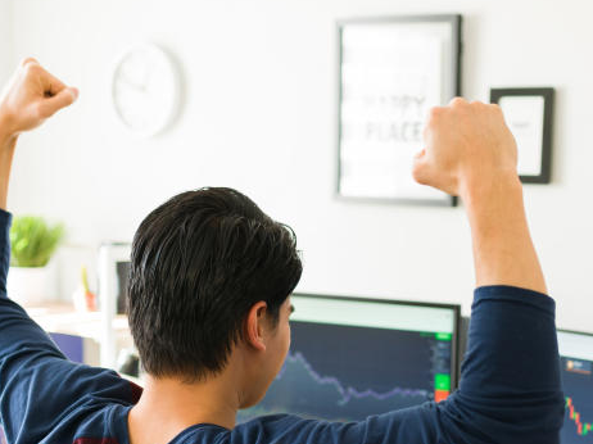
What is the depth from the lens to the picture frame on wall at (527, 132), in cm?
218.2
